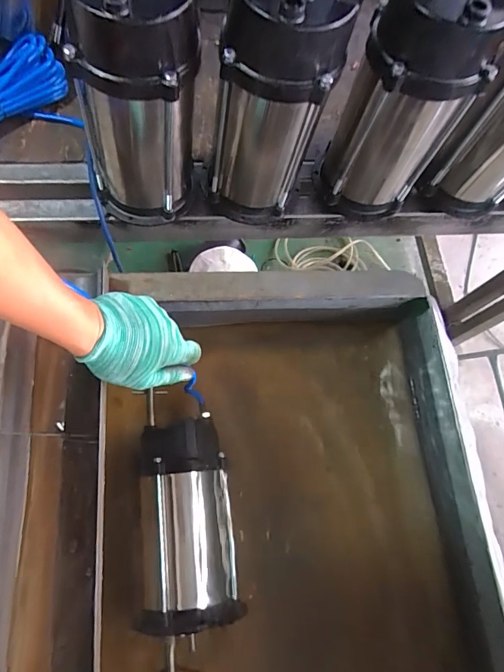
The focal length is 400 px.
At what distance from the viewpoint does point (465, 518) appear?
1.627 ft

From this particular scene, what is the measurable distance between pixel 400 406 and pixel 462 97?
0.39 m

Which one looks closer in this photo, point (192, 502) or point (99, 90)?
point (99, 90)

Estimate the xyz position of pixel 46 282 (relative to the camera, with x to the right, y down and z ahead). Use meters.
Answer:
(-0.171, -0.044, 0.320)

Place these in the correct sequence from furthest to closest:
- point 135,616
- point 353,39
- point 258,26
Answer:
point 353,39
point 135,616
point 258,26

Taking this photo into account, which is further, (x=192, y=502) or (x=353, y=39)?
(x=353, y=39)

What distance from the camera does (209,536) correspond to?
511mm

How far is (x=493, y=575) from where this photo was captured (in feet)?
1.54

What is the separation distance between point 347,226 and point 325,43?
0.28 meters

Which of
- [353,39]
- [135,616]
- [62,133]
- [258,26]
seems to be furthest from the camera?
[353,39]

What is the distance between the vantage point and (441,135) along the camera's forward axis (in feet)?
1.57

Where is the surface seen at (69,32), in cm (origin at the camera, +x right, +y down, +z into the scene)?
(-16.9, -27.7, 36.4)

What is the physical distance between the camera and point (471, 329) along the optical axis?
3.714 feet

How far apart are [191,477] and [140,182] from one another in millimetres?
412

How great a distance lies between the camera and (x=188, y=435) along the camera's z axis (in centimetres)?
53.7

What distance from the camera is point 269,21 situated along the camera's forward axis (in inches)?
13.37

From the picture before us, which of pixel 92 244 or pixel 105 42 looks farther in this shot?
pixel 92 244

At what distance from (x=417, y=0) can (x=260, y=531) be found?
0.65 m

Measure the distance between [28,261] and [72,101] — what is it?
0.42m

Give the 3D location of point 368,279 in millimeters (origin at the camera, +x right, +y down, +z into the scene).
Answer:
(156, -75, 561)

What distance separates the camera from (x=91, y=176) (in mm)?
519

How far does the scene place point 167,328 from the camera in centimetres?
42.0

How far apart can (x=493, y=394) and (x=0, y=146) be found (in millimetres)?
1434
